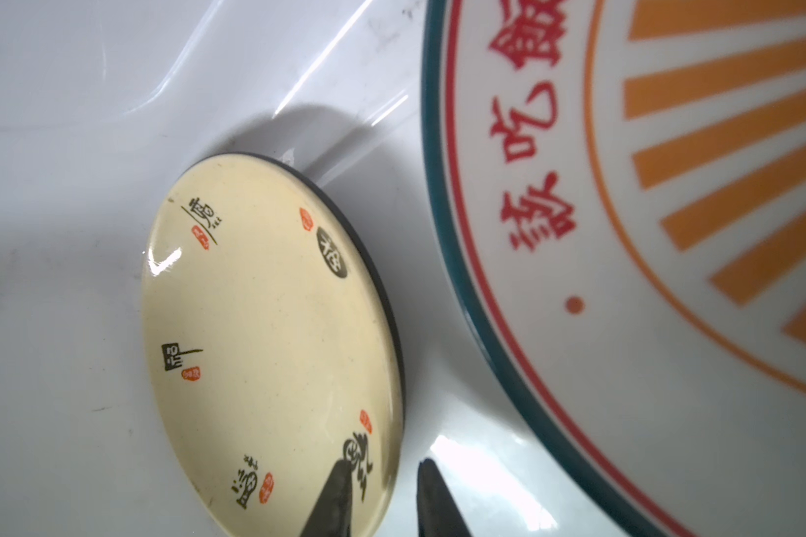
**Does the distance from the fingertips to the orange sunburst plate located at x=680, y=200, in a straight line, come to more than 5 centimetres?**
Yes

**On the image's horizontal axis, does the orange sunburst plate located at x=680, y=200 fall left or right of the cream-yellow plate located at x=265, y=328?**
right

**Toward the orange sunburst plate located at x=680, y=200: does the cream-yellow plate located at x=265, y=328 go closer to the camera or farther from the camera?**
closer

